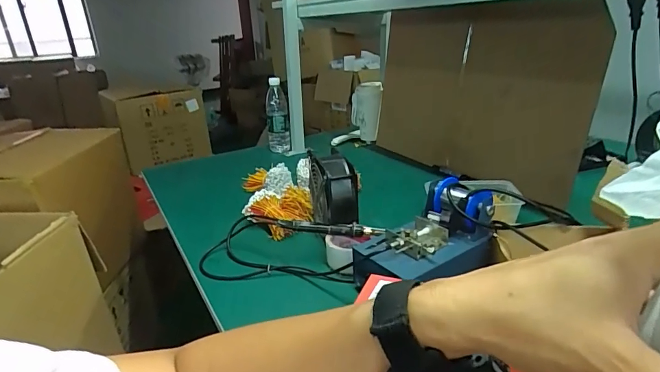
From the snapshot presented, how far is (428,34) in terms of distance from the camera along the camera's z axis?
0.98 metres

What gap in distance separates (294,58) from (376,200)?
506 mm

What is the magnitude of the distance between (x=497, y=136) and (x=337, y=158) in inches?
26.41

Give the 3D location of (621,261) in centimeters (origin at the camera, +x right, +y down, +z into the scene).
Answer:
(13.0, 3.4, 18.1)

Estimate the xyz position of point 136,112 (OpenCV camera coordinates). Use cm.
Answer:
(-93.9, -35.5, 196.7)

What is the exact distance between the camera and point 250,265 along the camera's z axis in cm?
69.2

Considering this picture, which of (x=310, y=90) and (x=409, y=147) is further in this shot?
(x=310, y=90)

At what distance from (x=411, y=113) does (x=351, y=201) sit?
698mm

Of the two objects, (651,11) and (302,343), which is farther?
(651,11)

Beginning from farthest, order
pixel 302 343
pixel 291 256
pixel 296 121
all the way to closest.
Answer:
pixel 296 121, pixel 291 256, pixel 302 343

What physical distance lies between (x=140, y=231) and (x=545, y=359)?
60.16 inches

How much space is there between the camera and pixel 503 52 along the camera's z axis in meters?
0.89

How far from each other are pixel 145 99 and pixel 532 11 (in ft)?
5.92

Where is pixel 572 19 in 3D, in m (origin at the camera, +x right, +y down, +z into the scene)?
(0.423, -0.290, 0.706)

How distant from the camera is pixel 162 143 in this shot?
2120mm

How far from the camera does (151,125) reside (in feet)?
6.65

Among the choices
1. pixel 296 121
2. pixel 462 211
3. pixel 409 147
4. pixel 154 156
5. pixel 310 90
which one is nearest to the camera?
pixel 462 211

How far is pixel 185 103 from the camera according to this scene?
2.10 metres

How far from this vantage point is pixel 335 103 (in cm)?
228.7

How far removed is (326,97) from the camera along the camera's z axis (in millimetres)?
2315

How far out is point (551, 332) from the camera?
180mm

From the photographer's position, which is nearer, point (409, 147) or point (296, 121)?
point (296, 121)

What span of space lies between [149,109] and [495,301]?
2150 mm
